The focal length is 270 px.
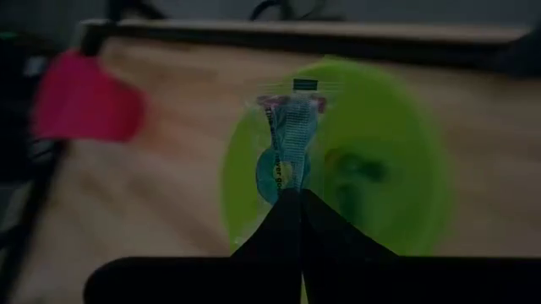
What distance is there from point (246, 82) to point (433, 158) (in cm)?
28.6

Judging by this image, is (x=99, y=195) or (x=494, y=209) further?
(x=99, y=195)

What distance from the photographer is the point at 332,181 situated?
0.27m

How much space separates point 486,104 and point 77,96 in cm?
60.1

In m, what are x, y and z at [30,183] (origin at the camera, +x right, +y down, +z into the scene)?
(-0.586, 0.073, 0.653)

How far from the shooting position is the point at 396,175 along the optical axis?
9.55 inches

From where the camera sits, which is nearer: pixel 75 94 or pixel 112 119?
pixel 112 119

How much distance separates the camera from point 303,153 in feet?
0.39

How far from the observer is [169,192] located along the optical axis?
422 millimetres

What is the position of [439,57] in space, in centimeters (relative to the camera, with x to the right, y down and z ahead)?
(14.9, -8.6, 24.4)

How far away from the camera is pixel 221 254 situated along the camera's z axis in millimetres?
341

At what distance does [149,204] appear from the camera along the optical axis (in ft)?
1.46

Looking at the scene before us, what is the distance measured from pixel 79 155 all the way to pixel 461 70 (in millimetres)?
736

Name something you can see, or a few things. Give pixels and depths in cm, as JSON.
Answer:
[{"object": "green bucket", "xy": [397, 169], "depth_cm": 24.2}, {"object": "pink strip", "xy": [319, 104], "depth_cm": 12.4}, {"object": "teal candy packet", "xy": [290, 145], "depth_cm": 11.8}]

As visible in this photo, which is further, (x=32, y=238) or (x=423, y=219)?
(x=32, y=238)

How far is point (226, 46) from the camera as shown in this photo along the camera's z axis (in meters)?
0.42

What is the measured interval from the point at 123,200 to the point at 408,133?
490 mm

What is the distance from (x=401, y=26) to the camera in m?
0.27
